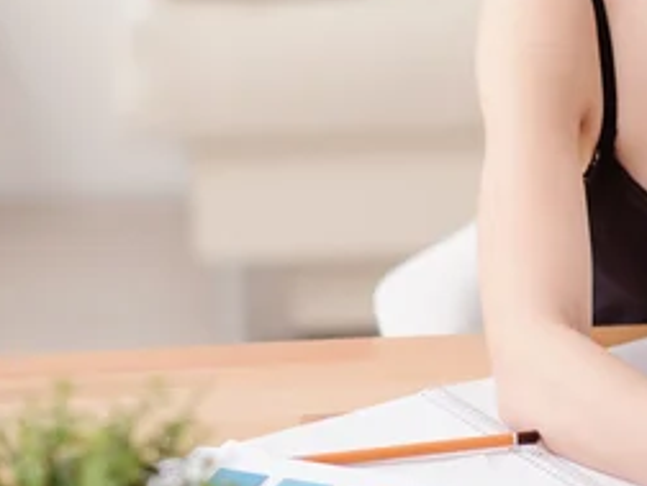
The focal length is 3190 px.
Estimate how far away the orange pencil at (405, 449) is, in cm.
186.5
